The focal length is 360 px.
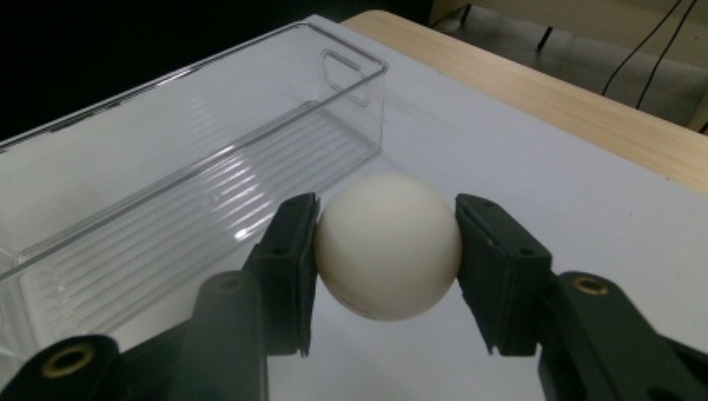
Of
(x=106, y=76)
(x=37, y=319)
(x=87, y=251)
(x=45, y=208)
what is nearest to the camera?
(x=37, y=319)

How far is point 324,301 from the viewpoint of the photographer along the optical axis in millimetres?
210

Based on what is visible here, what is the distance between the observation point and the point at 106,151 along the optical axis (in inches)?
12.05

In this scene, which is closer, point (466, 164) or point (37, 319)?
point (37, 319)

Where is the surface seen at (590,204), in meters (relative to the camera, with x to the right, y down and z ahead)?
(0.161, 0.002, 0.244)

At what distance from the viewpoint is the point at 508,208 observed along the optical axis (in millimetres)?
246

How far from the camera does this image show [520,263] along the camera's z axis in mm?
72

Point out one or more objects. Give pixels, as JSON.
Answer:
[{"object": "smooth white ball", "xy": [386, 246]}]

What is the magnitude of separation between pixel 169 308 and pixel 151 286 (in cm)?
2.1

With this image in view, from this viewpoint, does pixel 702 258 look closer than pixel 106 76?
Yes

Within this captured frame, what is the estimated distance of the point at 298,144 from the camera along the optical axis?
0.971ft

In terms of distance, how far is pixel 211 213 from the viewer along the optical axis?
0.839 feet

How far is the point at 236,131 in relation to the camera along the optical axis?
31.4 centimetres

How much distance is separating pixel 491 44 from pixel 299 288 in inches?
77.36

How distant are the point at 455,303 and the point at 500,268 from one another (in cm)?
13.9

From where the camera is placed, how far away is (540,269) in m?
0.073

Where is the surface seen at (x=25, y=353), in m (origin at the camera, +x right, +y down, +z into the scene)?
(-0.166, 0.077, 0.183)

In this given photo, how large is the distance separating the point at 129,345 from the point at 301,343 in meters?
0.168
